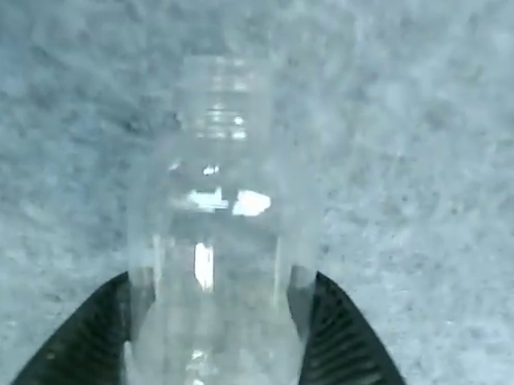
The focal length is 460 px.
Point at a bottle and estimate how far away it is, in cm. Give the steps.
Position in the image: (224, 219)
Opposite edges: (130, 248), (317, 248)
Apparent span = 317 - 130 = 187 px
Real span ≈ 5.2 cm
Distance from the camera = focal length × real span / apparent span = 460 × 5.2 / 187 = 12.8 cm
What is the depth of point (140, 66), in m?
0.12
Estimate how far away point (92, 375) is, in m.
0.09
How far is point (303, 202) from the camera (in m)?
0.12
